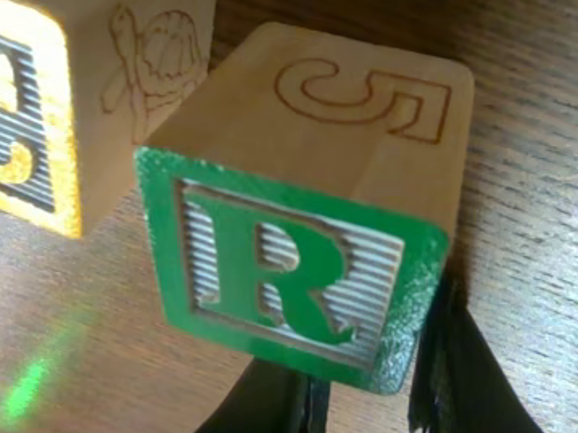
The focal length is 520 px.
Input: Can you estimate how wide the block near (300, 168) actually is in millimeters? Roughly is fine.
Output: 30 millimetres
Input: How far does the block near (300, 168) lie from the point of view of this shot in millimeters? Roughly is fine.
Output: 49 millimetres
